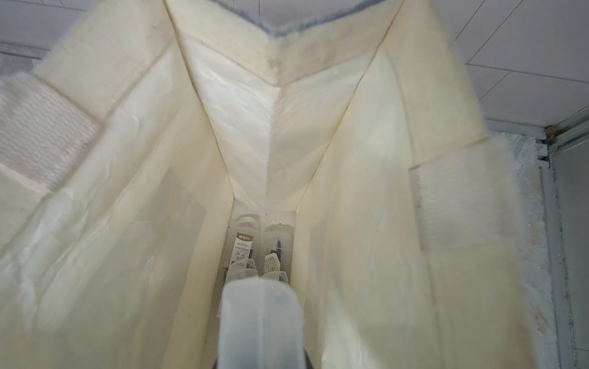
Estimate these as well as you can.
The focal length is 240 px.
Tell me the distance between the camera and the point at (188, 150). 19.3 centimetres
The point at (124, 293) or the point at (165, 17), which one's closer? the point at (165, 17)
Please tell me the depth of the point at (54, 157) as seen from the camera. 10.0 centimetres
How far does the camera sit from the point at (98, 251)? 13.9 centimetres
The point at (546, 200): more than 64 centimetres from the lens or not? no
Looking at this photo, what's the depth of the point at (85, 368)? 14.8 centimetres
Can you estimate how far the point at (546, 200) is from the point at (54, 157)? 59.5 centimetres
